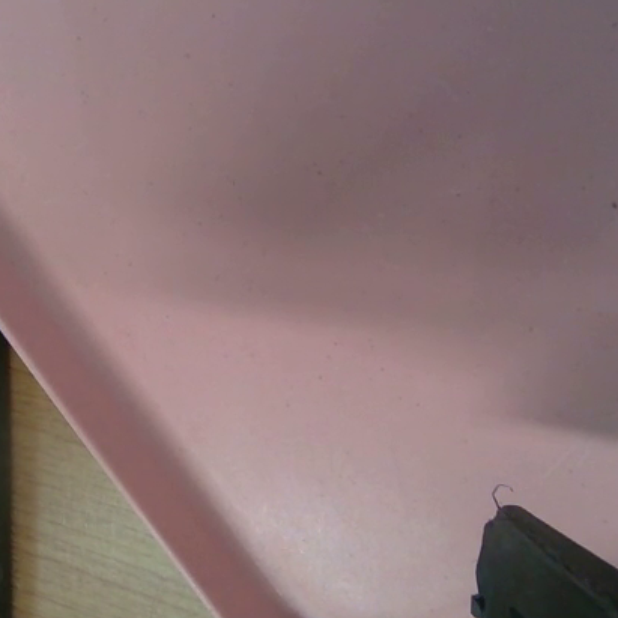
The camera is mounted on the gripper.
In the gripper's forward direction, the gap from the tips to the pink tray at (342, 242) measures 4.4 centimeters.
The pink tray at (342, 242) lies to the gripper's right.
